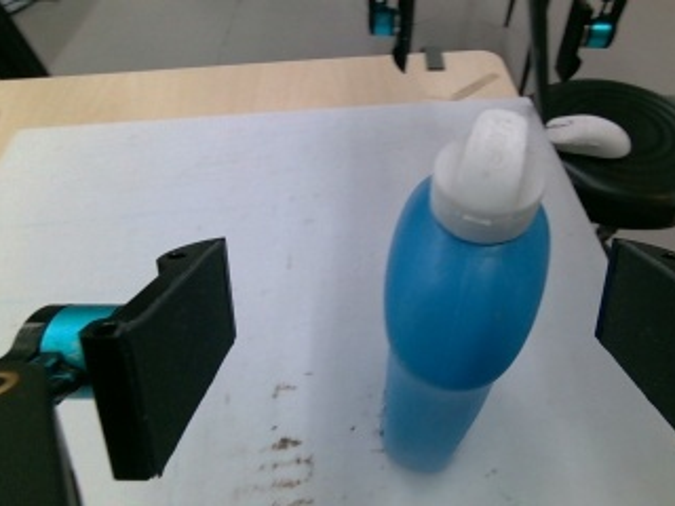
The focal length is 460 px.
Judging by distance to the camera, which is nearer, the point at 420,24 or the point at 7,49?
the point at 7,49

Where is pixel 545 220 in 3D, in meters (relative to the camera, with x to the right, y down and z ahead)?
(0.068, -0.011, 0.143)

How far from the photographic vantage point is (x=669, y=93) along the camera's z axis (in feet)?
4.586

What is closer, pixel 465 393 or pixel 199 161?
pixel 465 393

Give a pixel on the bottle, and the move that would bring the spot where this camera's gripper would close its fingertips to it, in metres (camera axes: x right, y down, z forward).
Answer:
(465, 294), offset (0.018, 0.005, 0.019)

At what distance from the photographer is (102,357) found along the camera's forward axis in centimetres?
6.8

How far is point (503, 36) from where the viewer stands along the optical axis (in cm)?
168.6

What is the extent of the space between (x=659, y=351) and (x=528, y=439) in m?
0.207

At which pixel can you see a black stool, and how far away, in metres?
(657,167), 0.584 metres

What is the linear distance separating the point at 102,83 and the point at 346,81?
27.8 centimetres

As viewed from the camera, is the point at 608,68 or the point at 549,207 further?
the point at 608,68

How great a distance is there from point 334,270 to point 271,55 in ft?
5.454

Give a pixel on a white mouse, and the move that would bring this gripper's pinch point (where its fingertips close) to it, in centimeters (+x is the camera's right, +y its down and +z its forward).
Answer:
(589,133), offset (31.7, -16.6, 47.0)

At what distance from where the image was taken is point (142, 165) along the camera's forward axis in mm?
424

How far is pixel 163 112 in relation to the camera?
49.7 cm

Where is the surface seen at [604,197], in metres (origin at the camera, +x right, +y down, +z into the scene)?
(0.354, -0.074, 0.578)

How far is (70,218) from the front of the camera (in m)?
0.392

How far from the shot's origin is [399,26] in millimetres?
261

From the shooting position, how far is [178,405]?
0.081m

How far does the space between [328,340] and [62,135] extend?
1.120 feet
